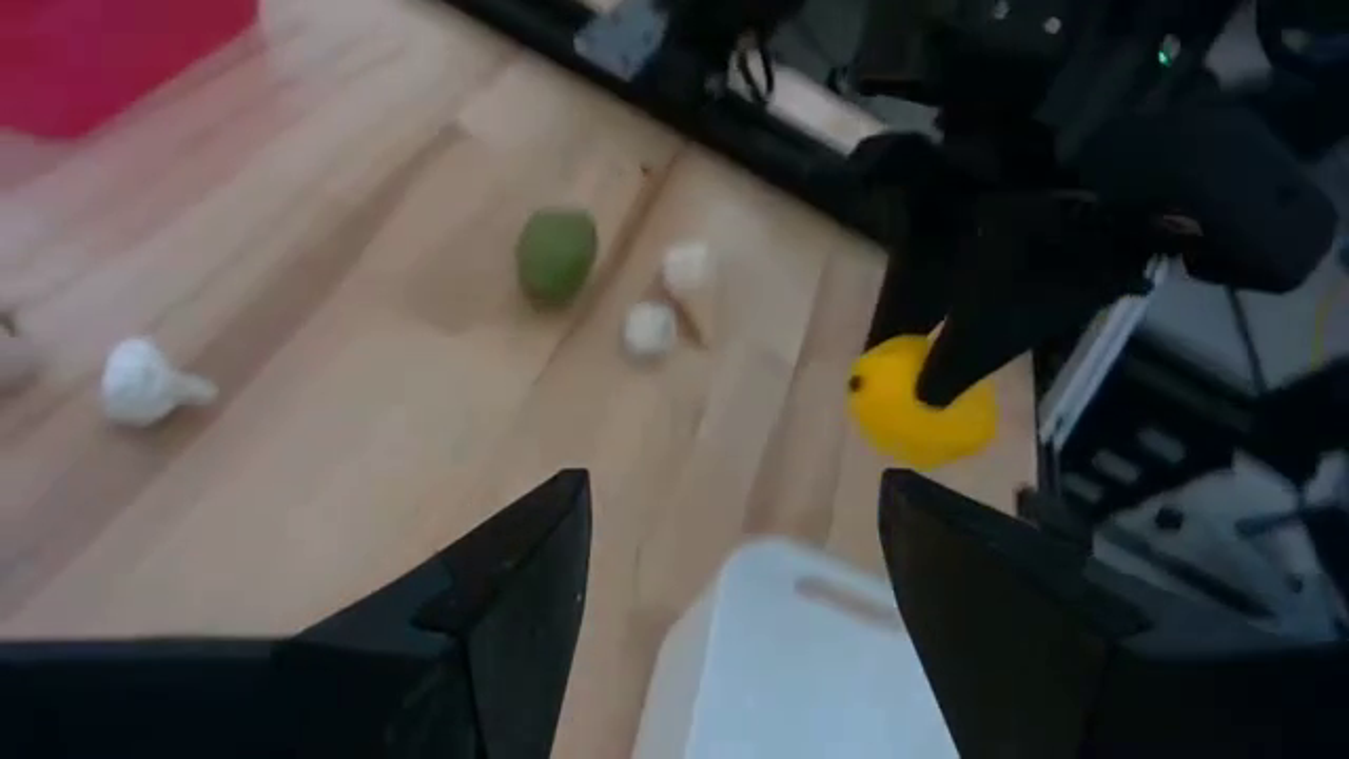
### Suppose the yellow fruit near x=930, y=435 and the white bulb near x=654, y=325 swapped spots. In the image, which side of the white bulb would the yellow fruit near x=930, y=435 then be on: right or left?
left

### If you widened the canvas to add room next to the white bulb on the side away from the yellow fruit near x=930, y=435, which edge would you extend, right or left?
left

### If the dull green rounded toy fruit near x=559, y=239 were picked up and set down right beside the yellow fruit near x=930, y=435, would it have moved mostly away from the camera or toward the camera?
toward the camera

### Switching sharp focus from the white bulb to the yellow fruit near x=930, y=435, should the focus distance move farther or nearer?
nearer

